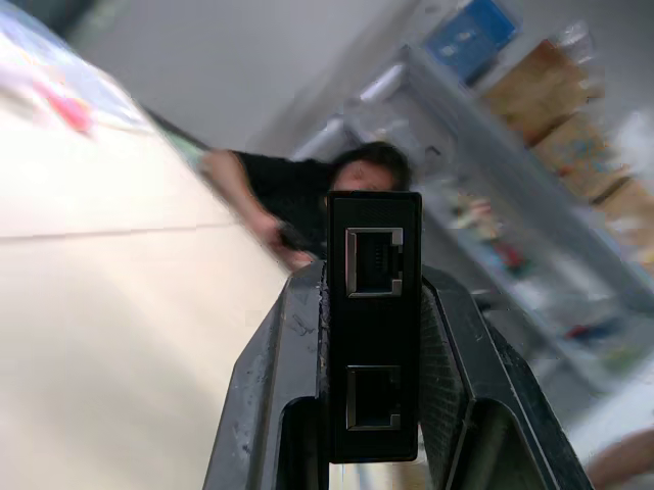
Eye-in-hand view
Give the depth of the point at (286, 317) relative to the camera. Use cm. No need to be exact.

7 cm.

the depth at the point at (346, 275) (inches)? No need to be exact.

Its depth is about 3 in.

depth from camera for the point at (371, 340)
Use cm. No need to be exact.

The point at (371, 340) sits about 8 cm away.

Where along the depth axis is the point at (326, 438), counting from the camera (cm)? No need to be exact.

Close to 6 cm.

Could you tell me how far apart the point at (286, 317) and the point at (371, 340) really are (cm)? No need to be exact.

That's roughly 2 cm.

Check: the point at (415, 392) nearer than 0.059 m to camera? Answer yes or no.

No

